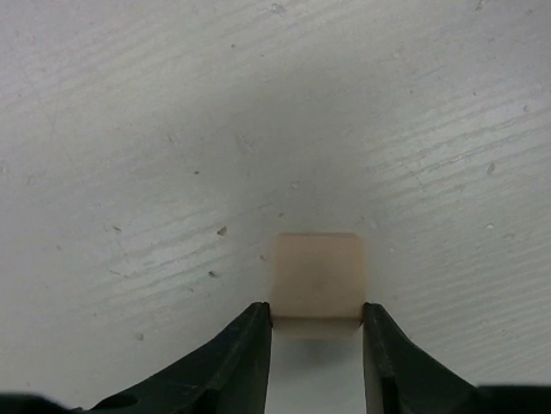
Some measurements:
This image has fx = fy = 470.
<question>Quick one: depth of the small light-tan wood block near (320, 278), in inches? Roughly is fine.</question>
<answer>6 in</answer>
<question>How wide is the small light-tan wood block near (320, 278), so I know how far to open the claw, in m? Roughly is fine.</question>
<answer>0.03 m</answer>
